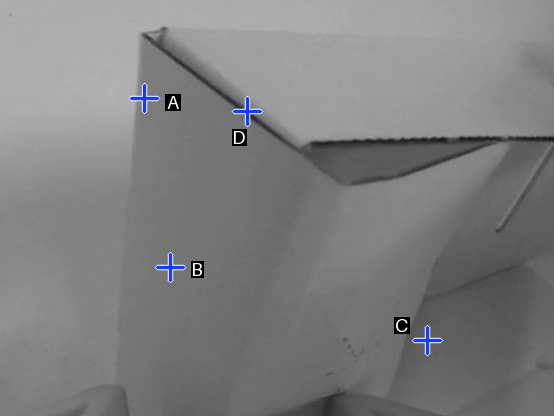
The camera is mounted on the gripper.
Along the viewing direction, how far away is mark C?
The depth is 19.3 centimetres.
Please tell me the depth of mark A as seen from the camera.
About 7.6 centimetres from the camera.
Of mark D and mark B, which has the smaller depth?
The nearer one is mark D.
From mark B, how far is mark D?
Around 3.3 centimetres.
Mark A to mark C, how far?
Looks like 15.5 centimetres.
